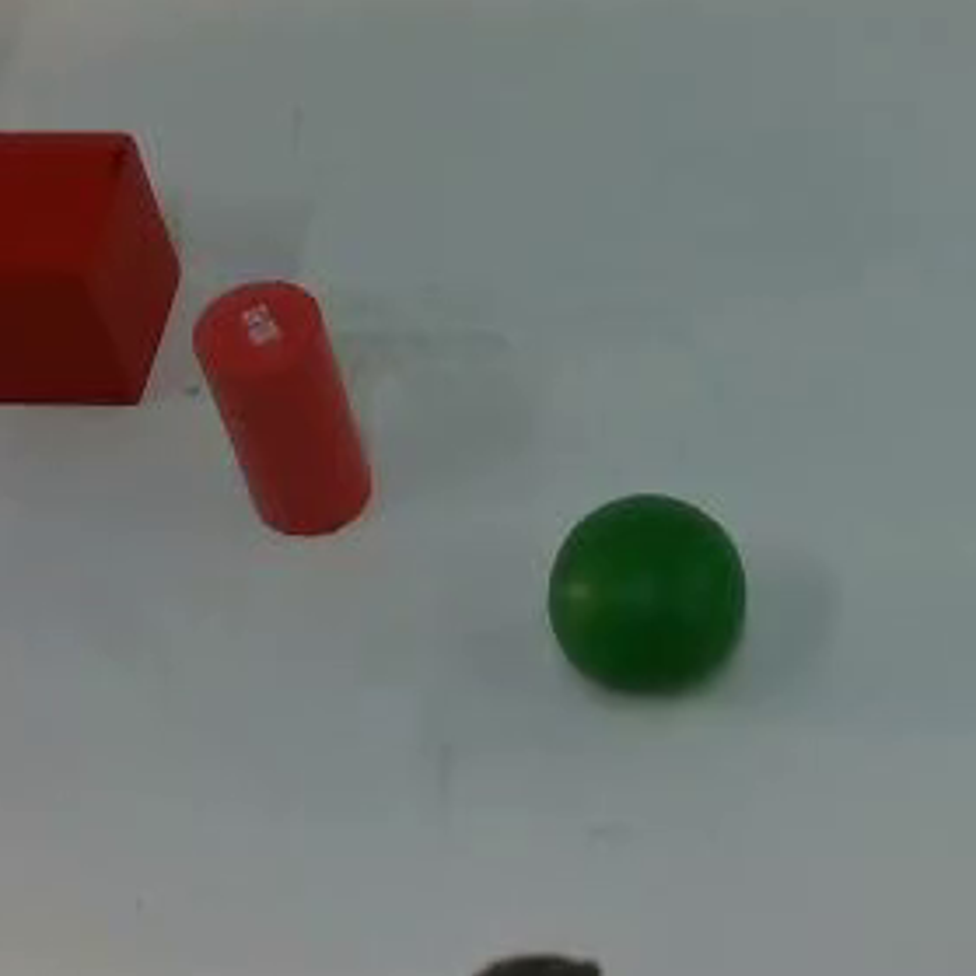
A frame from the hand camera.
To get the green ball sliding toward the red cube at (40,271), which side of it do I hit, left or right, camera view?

right

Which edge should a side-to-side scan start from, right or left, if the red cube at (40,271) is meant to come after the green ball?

right

